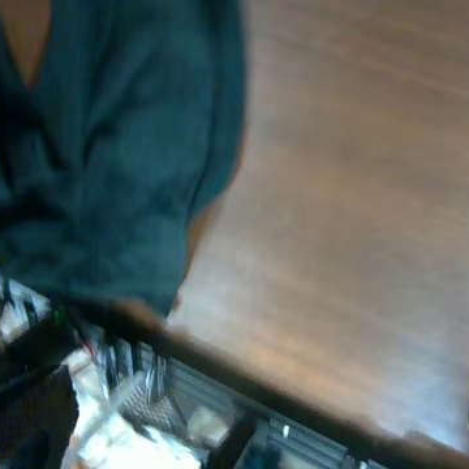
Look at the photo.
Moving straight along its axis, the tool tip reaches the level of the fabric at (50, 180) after 30.6cm.
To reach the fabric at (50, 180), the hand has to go left.
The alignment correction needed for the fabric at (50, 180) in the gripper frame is 21.2cm left and 4.8cm down.
